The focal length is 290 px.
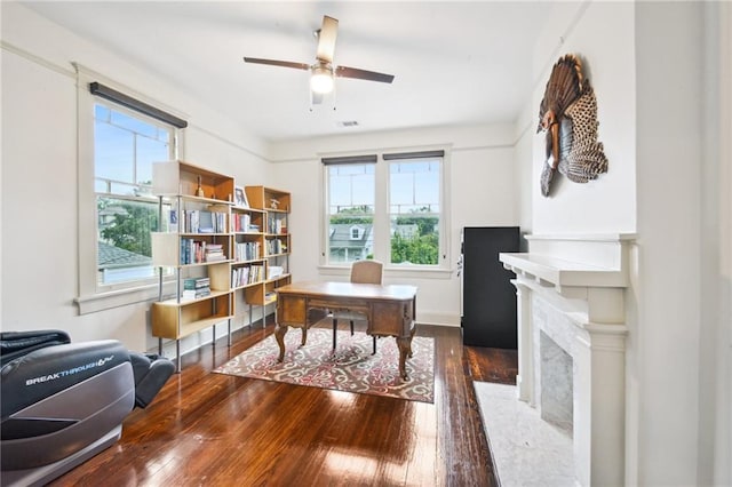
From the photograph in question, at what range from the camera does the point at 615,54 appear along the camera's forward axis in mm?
1248

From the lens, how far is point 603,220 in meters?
1.33

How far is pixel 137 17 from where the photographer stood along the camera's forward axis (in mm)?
2062

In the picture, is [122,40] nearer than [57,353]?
No

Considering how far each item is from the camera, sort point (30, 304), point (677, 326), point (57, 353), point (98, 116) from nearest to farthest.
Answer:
point (677, 326) → point (57, 353) → point (30, 304) → point (98, 116)

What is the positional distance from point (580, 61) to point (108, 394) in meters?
3.21

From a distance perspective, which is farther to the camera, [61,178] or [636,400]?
[61,178]

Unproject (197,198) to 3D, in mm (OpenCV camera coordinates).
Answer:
(-1715, -459, 2926)

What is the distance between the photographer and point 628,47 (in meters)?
1.16

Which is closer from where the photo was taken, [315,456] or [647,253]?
[647,253]

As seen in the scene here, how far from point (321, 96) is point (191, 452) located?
264cm

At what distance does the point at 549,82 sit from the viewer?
1839mm

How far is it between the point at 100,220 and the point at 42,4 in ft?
4.95

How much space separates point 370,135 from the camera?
434 cm

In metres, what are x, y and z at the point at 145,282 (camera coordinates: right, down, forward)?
(-2.15, 0.39, 2.81)

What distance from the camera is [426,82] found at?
291cm

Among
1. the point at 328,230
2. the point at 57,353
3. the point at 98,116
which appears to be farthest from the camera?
the point at 328,230

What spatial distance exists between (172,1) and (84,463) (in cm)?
285

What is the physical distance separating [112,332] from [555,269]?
3345 mm

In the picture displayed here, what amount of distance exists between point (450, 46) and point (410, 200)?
2218 mm

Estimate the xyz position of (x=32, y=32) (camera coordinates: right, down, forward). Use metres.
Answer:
(-2.31, -1.46, 1.99)

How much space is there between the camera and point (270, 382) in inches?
99.3

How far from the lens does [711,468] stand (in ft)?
3.57
